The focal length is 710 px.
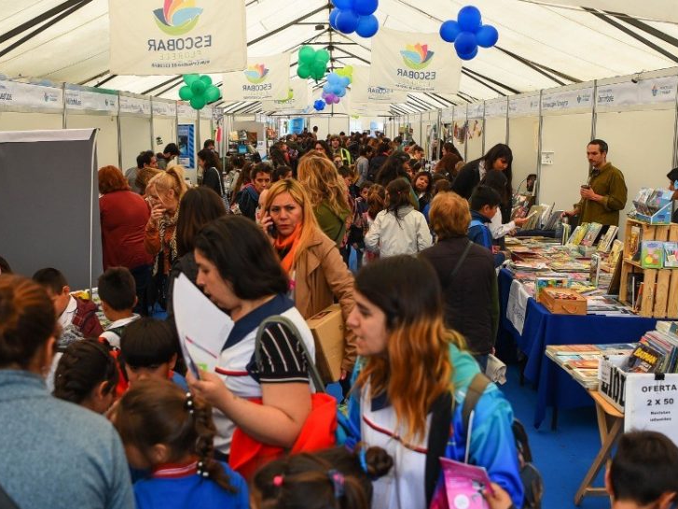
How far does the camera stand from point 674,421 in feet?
10.7

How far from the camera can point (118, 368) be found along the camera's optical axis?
2.61 metres

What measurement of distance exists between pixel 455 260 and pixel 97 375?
2299mm

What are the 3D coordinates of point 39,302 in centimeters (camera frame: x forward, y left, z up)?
(139, 60, -9)

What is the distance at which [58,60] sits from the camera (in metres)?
8.56

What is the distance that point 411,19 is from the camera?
1203 cm

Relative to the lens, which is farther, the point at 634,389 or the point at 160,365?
the point at 634,389

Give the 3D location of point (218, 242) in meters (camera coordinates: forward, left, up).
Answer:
(2.07, 0.35, 0.04)

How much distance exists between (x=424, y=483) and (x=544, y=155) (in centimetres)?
1016

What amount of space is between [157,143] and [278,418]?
12.4m

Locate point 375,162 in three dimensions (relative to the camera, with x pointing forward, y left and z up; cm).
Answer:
(1236, -62, 158)

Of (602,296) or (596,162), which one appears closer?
(602,296)

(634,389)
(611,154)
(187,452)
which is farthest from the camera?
(611,154)

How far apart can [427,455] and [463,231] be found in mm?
2561

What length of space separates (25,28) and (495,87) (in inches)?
360

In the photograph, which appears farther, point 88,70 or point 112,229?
point 88,70

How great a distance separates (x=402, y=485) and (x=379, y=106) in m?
26.8

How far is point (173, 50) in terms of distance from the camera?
539 centimetres

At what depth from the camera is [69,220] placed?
4210 mm

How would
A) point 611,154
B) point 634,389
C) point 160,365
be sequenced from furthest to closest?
point 611,154
point 634,389
point 160,365

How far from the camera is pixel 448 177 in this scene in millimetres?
8884

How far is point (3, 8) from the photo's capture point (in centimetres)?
620

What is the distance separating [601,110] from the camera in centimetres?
853
